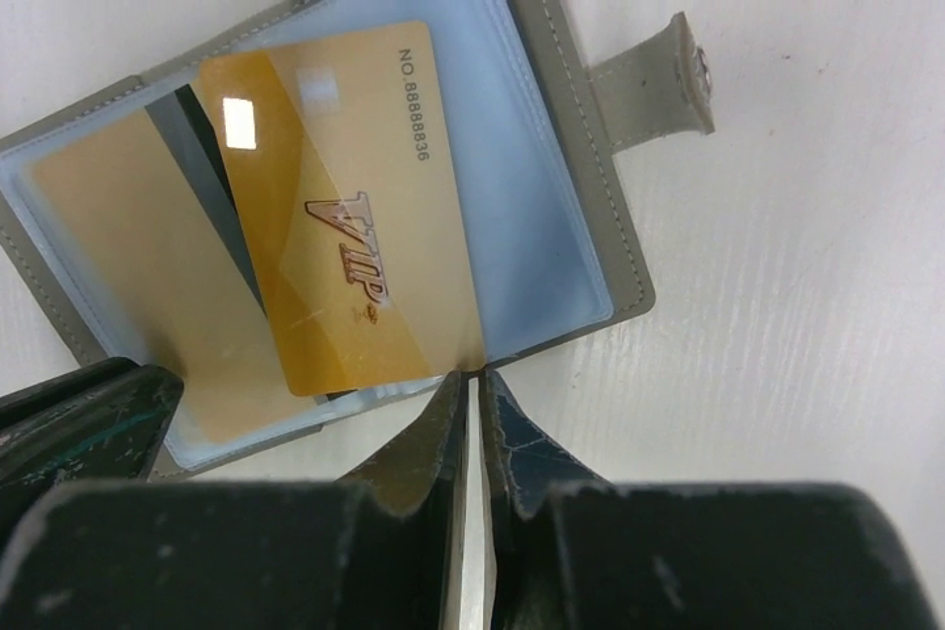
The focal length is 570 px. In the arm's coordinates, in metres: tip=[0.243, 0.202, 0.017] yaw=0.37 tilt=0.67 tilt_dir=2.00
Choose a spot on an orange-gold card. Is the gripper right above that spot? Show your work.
Orange-gold card: pixel (323, 105)
Spot straight below the gripper: (474, 364)
Offset right in the image ≈ -0.034 m
Offset up in the image ≈ 0.069 m
Image right, in the arm's axes = (cos(yaw), sin(yaw)) = (cos(0.37), sin(0.37)) = (0.932, 0.362)
Image up, in the arm's axes = (-sin(yaw), cos(yaw)) = (-0.362, 0.932)
Move = offset right · image right + offset up · image up = -0.034 · (0.932, 0.362) + 0.069 · (-0.362, 0.932) = (-0.057, 0.052) m
Goal = tip + move = (0.243, 0.202) + (-0.057, 0.052) = (0.186, 0.254) m
Distance to move = √((-0.057)² + 0.052²) = 0.077 m
Lined up (within 0.02 m)? 0.077 ≥ 0.02, so no
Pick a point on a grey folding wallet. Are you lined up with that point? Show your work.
Grey folding wallet: pixel (609, 105)
Spot straight below the gripper: (474, 364)
Offset right in the image ≈ 0.035 m
Offset up in the image ≈ 0.070 m
Image right, in the arm's axes = (cos(yaw), sin(yaw)) = (cos(0.37), sin(0.37)) = (0.932, 0.362)
Image up, in the arm's axes = (-sin(yaw), cos(yaw)) = (-0.362, 0.932)
Move = offset right · image right + offset up · image up = 0.035 · (0.932, 0.362) + 0.070 · (-0.362, 0.932) = (0.007, 0.078) m
Goal = tip + move = (0.243, 0.202) + (0.007, 0.078) = (0.250, 0.280) m
Distance to move = √(0.007² + 0.078²) = 0.078 m
Lined up (within 0.02 m)? 0.078 ≥ 0.02, so no
